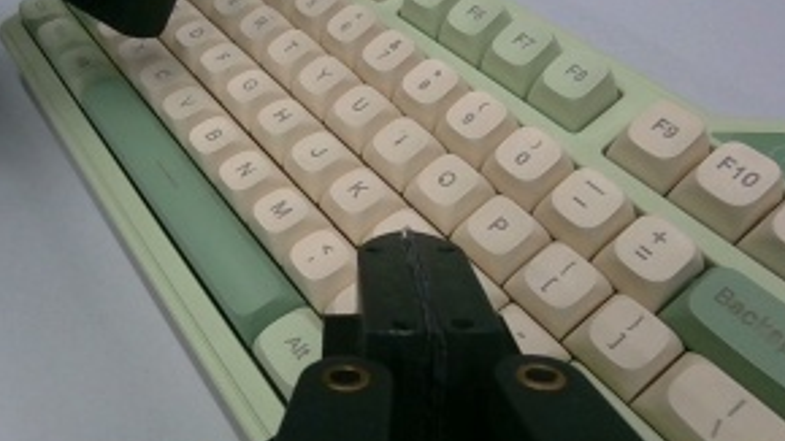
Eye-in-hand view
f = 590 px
(1) Would you mind estimating how wide the green spacebar at [253, 290] is? Reply in plain English.
Solution: The width of the green spacebar at [253, 290] is 0.017 metres.
(2) whats closer to the camera the green spacebar at [253, 290] or the keyboard
Reply in plain English.
Solution: In this photo, of the green spacebar at [253, 290] and the keyboard, the one closer to the camera is the green spacebar.
